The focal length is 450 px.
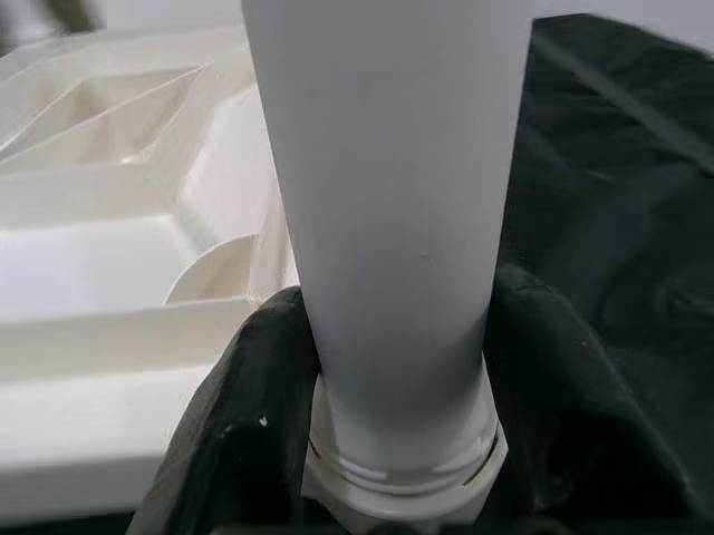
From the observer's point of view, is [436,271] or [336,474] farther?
[336,474]

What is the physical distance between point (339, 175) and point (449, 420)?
5.1 cm

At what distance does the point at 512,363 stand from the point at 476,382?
0.015 metres

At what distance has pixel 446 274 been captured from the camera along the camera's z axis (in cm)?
6.7

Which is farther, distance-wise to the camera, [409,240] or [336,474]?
[336,474]

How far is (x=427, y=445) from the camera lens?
8.5cm

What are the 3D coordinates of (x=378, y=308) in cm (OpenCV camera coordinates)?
(0.3, 0.7, 6.9)

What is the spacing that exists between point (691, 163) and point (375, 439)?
0.236 meters

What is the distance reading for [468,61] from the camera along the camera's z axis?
5.5 cm

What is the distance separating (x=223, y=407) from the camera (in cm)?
6.0

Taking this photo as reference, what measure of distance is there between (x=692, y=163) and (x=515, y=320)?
8.83 inches

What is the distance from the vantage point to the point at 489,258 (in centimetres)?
7.0

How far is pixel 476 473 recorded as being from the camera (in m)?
0.088

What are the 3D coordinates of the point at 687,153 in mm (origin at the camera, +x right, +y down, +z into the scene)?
(175, -58, 238)

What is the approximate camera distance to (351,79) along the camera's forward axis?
0.057 m

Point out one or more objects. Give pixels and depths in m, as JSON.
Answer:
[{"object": "white collar", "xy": [403, 475], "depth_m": 0.088}]

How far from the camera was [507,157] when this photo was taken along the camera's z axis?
0.065 m
